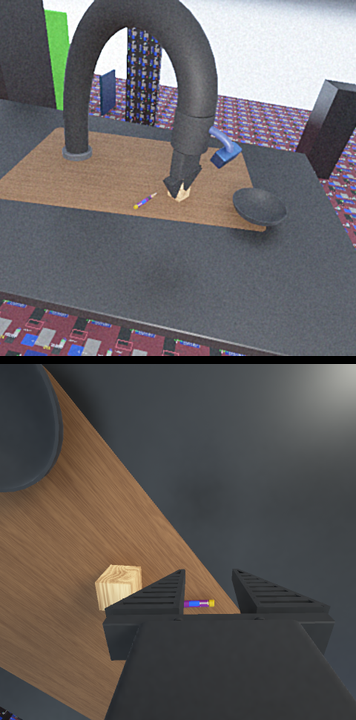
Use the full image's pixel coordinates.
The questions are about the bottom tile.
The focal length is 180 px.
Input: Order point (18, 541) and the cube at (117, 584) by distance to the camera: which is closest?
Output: Out of point (18, 541) and the cube at (117, 584), closest to the camera is the cube at (117, 584).
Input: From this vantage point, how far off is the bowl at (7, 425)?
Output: Seen from the camera, the bowl at (7, 425) lies at a depth of 202 mm.
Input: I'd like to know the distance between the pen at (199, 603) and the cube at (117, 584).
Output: The straight-line distance between the pen at (199, 603) and the cube at (117, 584) is 117 mm.
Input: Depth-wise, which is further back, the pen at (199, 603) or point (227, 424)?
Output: Between the pen at (199, 603) and point (227, 424), the one lying at greater depth is the pen at (199, 603).
